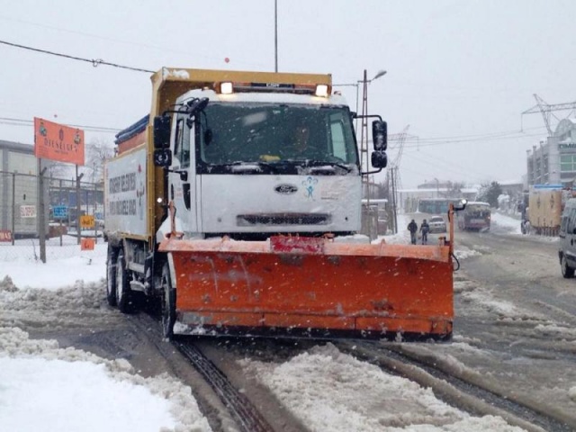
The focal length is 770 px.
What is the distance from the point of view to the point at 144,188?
11.1 m

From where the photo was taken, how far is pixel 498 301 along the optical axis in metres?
13.8

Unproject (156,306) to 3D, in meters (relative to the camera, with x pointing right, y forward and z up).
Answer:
(-2.38, 13.99, -1.63)

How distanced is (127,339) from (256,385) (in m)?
3.57

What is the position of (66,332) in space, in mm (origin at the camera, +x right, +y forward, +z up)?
(-3024, 10555, -1589)

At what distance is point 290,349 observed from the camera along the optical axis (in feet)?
28.1

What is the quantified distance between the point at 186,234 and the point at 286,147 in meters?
1.55

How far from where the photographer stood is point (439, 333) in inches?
297

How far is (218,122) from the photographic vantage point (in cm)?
896

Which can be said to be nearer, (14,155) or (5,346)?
(5,346)

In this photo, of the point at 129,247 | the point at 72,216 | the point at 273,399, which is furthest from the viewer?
the point at 72,216

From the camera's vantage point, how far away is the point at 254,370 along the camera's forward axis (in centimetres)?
753

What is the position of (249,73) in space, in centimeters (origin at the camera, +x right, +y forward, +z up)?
(-50, 1022, 188)

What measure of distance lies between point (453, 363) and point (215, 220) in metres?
2.99

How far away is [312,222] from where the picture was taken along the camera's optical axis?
878 cm

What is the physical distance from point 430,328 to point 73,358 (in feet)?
11.9

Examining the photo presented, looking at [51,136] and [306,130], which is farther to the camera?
[51,136]

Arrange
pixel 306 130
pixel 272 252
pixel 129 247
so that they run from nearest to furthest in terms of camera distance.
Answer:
pixel 272 252 → pixel 306 130 → pixel 129 247

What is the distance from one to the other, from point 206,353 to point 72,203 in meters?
50.2

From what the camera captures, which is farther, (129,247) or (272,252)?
(129,247)

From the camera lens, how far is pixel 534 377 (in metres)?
7.29

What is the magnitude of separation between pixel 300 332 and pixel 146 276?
3.44 metres

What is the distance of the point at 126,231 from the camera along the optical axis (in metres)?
12.7
